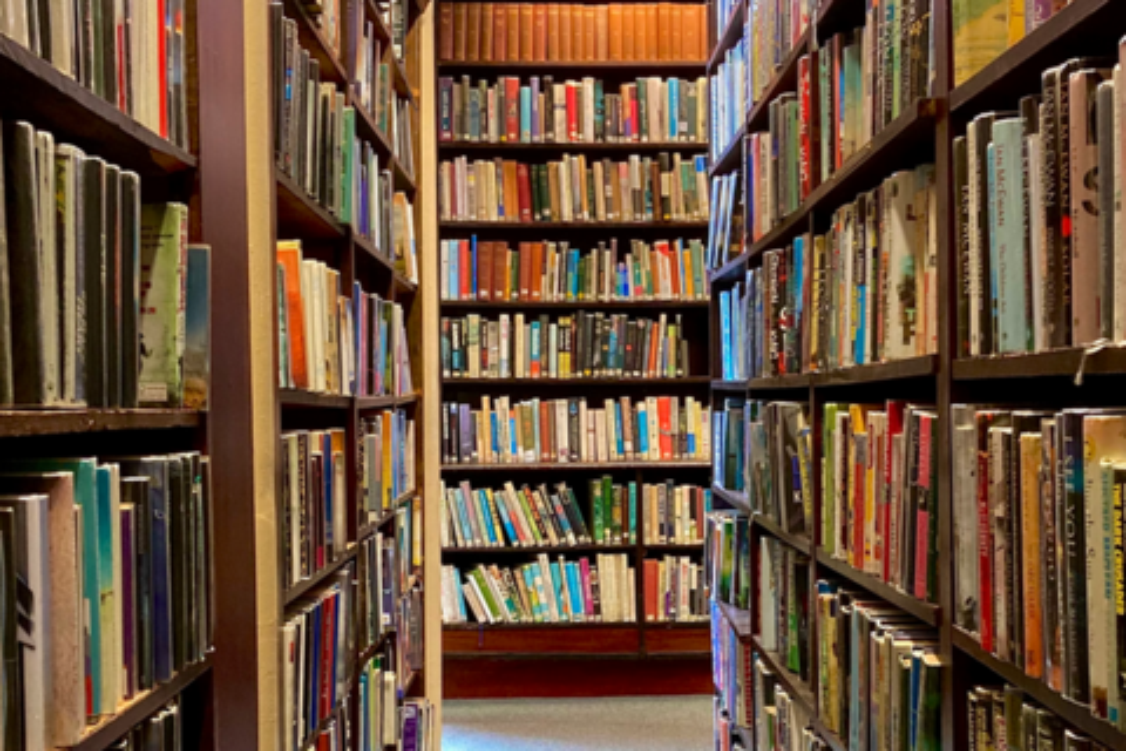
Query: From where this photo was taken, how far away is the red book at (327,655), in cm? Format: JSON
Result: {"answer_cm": 267.7}
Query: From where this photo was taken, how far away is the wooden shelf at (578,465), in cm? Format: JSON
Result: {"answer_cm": 471.5}
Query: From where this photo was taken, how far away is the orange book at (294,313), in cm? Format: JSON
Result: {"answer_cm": 251.5}
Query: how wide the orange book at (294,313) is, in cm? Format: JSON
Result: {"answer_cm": 2.1}
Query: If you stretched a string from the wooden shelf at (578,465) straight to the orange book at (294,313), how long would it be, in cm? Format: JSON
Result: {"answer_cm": 227.4}
